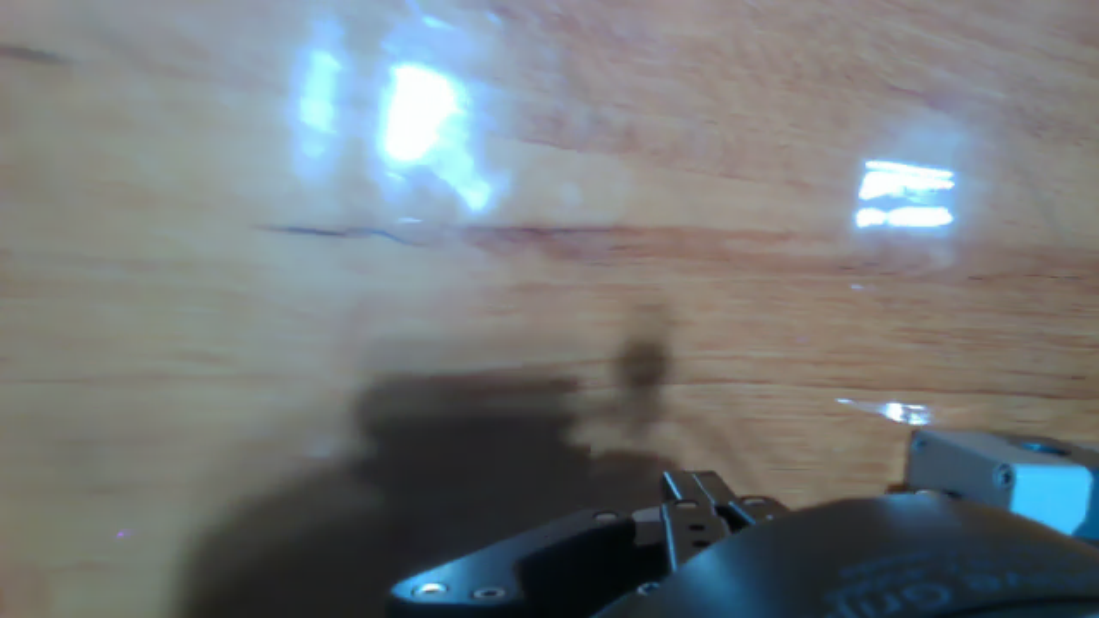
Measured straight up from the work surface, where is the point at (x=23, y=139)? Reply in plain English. It's 0 mm up.
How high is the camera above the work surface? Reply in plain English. It's 360 mm up.
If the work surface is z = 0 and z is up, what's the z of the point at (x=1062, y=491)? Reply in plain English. Its height is 76 mm.
